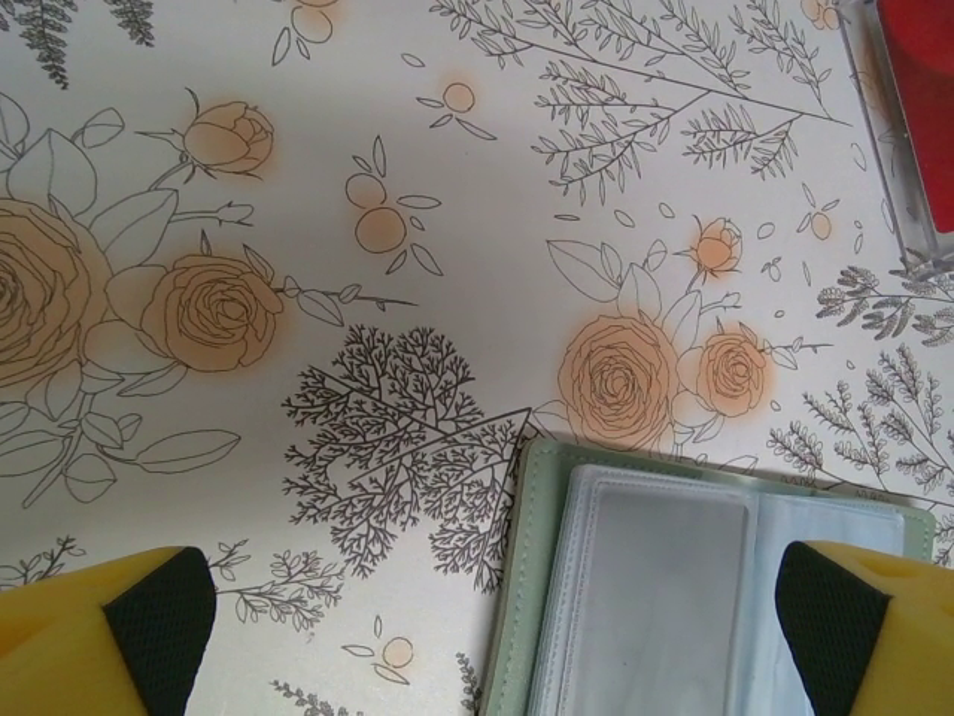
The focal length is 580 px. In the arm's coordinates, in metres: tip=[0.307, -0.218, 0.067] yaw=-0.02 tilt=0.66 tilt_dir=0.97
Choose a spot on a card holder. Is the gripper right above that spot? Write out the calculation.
Card holder: pixel (661, 625)
Going straight down, the gripper lands at: (410, 518)
Offset right in the picture ≈ 0.068 m
Offset up in the picture ≈ -0.034 m
Picture right, in the arm's axes = (cos(yaw), sin(yaw)) = (cos(-0.02), sin(-0.02)) = (1.000, -0.020)
Picture up, in the arm's axes = (-sin(yaw), cos(yaw)) = (0.020, 1.000)
Move = offset right * picture right + offset up * picture up = 0.068 * (1.000, -0.020) + (-0.034) * (0.020, 1.000) = (0.067, -0.035) m
New position = tip + move = (0.307, -0.218) + (0.067, -0.035) = (0.374, -0.253) m
Distance to move = sqrt(0.067^2 + (-0.035)^2) = 0.076 m
Lined up (within 0.02 m)? 0.076 >= 0.02, so no
